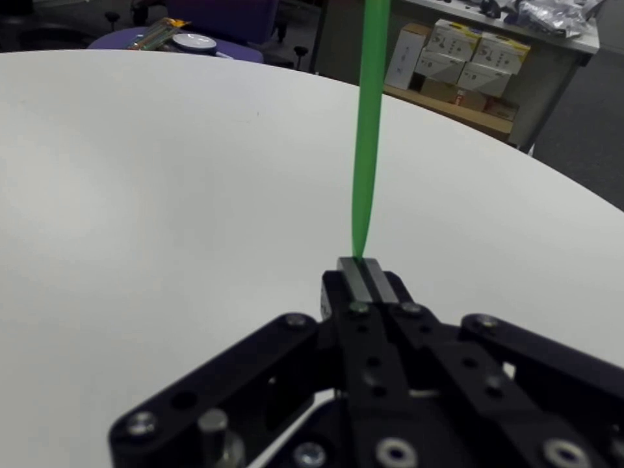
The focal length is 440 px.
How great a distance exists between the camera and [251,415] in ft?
0.322

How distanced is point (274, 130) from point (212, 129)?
93 millimetres

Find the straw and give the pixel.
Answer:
(369, 127)

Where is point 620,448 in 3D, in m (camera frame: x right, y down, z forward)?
(0.062, 0.043, 0.096)

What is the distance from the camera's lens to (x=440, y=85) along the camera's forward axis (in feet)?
6.476

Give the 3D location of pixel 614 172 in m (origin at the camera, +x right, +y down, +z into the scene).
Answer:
(1.758, -0.360, 2.782)

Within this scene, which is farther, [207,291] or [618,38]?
[618,38]

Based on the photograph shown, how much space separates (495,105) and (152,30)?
1.459 m

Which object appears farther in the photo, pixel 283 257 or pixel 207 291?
pixel 283 257

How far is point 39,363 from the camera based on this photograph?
29.9 centimetres

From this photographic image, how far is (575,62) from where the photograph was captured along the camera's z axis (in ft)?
6.423

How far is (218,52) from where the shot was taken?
4.696ft

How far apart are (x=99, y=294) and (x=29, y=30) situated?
2603mm

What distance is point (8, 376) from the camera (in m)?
0.286

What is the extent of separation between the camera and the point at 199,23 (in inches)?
61.00

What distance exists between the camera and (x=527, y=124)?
2143 millimetres

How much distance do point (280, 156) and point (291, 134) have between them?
69 millimetres

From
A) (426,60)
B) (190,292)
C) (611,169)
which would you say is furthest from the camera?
(611,169)
